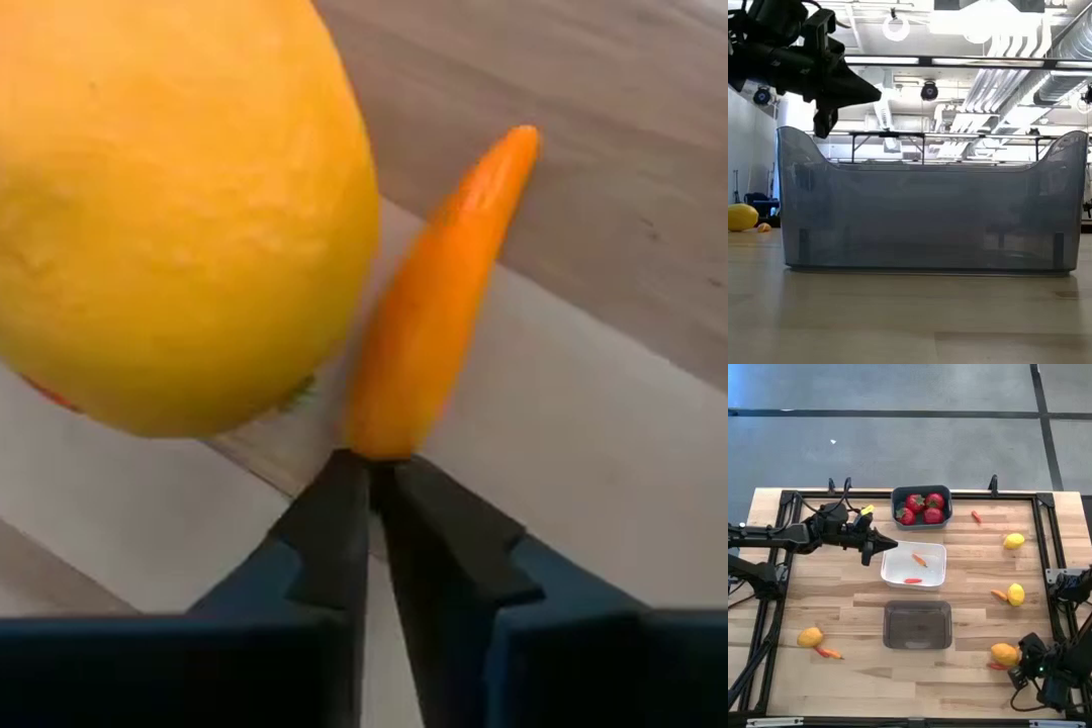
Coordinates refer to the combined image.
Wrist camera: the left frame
How wide does the hand have to open to take the small carrot at (431,300)?
1.3 cm.
How long is the small carrot at (431,300) at its longest point?
a: 2.2 cm
b: 4.8 cm
b
closer to camera: the lemon at (90,192) or the small carrot at (431,300)?
a: the small carrot
b: the lemon
b
